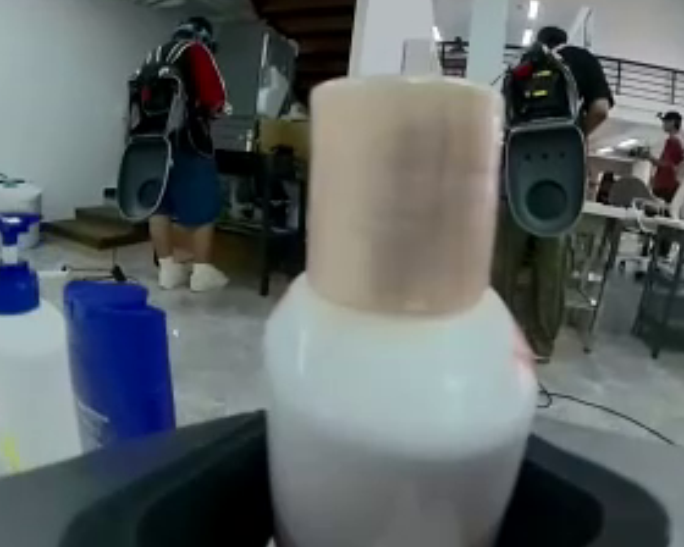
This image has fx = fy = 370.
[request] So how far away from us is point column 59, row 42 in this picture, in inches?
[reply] 104.4 inches
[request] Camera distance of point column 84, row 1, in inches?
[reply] 105.7 inches
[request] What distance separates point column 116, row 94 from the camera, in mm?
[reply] 3429 millimetres
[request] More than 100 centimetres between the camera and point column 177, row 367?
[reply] yes
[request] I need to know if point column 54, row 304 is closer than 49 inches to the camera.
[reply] no
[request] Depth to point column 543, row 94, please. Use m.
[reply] 1.293 metres
